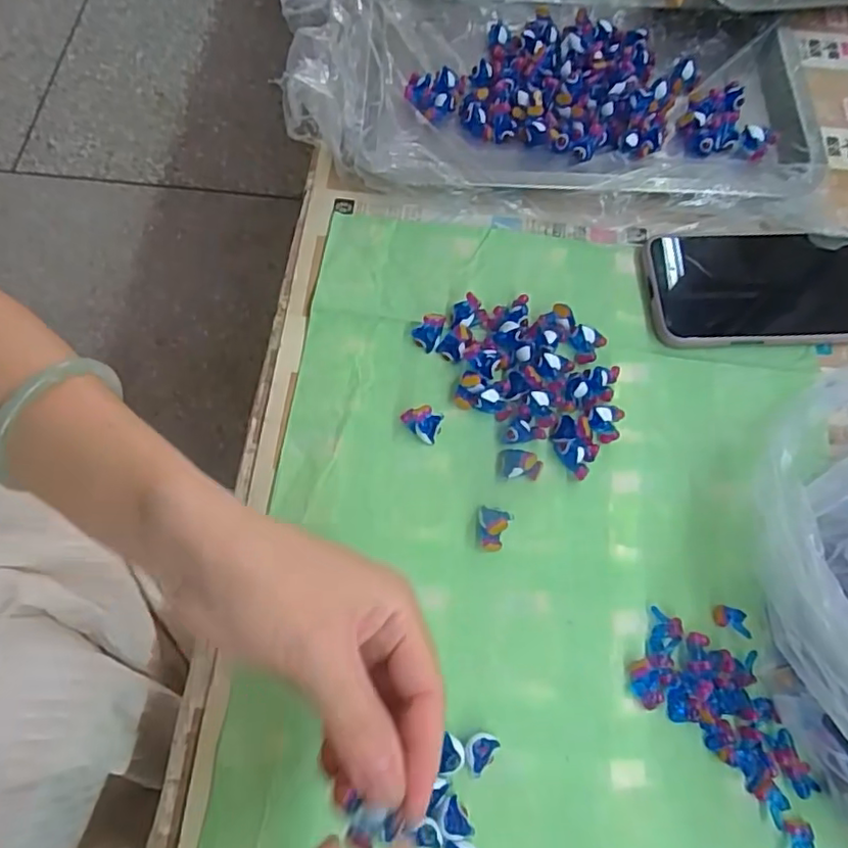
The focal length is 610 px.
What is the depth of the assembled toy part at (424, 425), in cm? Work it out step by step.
Edge pixels: (400, 415), (435, 441)
True size ≈ 2.4 cm
Size in the image = √((435 - 400)² + (441 - 415)²) = 44 px
Depth = focal length × true size / size in the image = 610 × 2.4 / 44 = 33.3 cm
